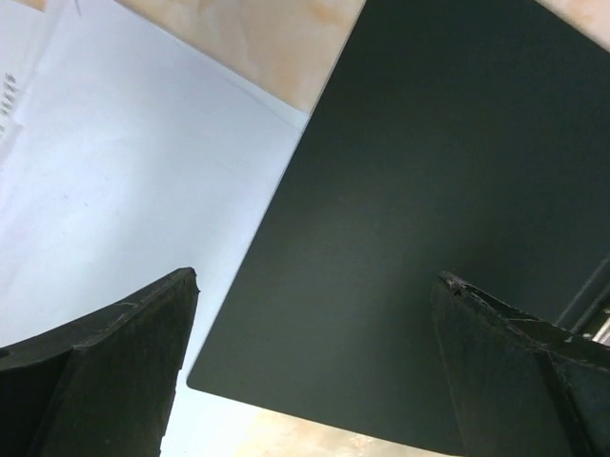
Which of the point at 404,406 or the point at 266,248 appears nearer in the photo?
the point at 266,248

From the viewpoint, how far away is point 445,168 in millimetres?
247

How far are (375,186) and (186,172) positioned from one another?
109mm

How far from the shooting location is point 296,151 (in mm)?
232

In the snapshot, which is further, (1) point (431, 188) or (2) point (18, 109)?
(1) point (431, 188)

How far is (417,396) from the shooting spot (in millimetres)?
321

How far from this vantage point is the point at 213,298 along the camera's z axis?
26.3cm

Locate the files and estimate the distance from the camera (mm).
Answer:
[90, 190], 226 mm

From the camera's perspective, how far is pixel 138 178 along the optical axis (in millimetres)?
227

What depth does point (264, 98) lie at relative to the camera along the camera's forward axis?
21.8 centimetres

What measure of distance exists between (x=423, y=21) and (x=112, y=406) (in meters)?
0.218

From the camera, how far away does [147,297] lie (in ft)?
0.376

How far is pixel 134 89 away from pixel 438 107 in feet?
0.537

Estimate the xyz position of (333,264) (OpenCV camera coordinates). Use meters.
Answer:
(0.018, 0.023, 0.264)

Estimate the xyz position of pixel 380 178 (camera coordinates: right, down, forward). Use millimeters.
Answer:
(45, -30, 244)

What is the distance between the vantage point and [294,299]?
270mm

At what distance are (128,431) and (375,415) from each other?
0.868ft

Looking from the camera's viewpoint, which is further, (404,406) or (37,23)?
(404,406)

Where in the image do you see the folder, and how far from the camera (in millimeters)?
(471,171), 250 millimeters
